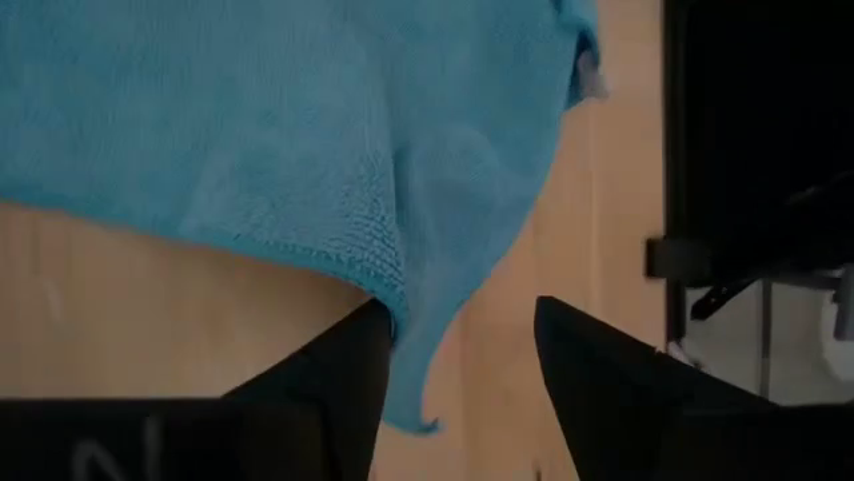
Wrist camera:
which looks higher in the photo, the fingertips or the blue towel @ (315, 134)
The blue towel @ (315, 134)
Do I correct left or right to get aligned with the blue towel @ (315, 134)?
Left
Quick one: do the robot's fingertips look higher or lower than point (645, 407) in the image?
Higher
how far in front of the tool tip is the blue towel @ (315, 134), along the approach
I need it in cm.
Approx. 4.9cm
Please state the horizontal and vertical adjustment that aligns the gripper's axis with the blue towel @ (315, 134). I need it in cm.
Left by 4.8cm; up by 4.1cm
